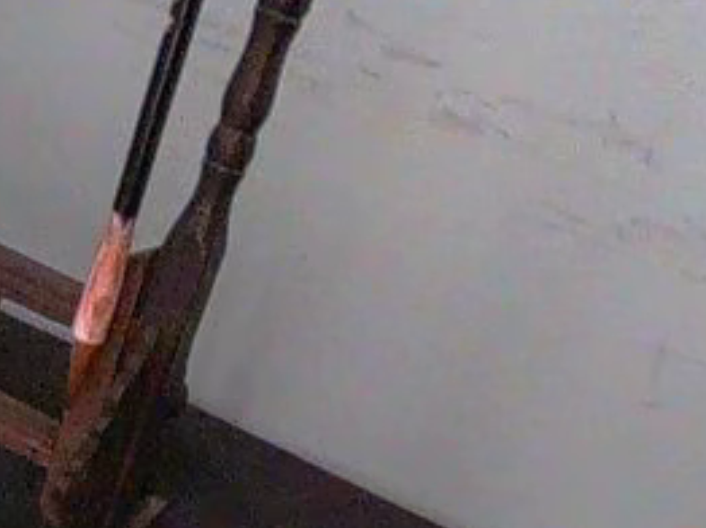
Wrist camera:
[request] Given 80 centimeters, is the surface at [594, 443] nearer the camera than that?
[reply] Yes
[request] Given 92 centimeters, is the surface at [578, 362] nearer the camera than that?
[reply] Yes
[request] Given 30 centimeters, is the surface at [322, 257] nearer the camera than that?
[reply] No
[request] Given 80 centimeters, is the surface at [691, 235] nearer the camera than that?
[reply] Yes
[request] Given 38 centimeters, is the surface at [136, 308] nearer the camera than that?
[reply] Yes
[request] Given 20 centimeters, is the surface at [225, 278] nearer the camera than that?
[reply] No
